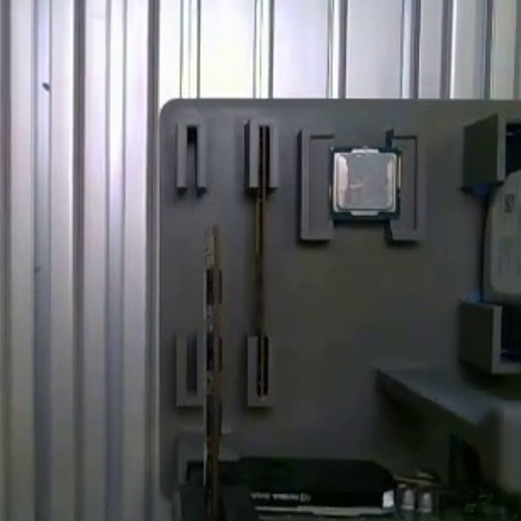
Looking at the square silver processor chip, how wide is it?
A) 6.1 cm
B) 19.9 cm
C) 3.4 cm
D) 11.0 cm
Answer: C) 3.4 cm
